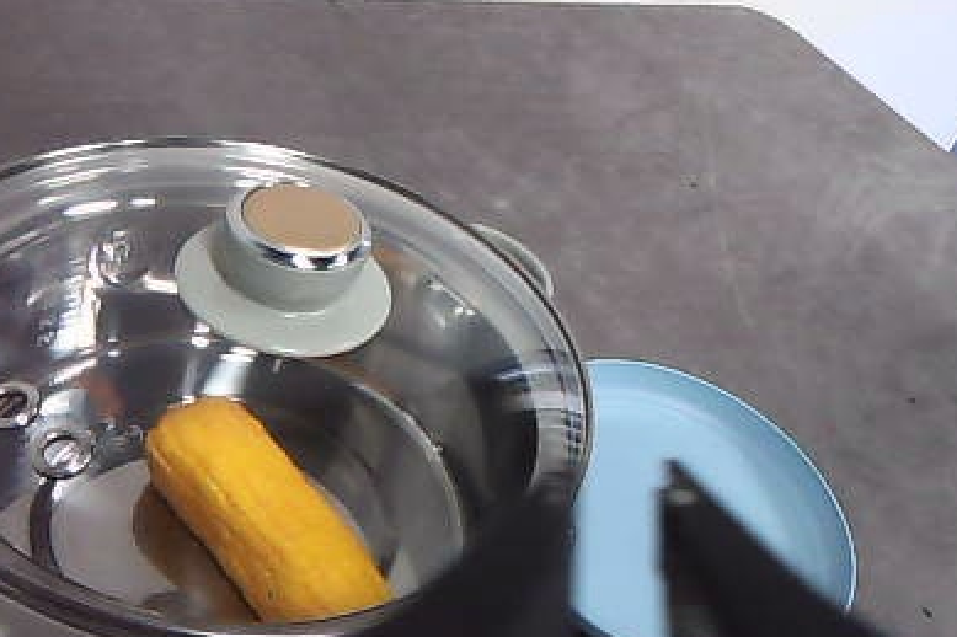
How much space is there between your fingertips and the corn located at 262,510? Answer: The fingertips are 30.0 centimeters from the corn located at 262,510.
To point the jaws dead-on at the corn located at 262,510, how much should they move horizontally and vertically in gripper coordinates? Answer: The in-plane displacement from the gripper axis to the corn located at 262,510 amounts to 12.7 centimeters left and 14.7 centimeters down.
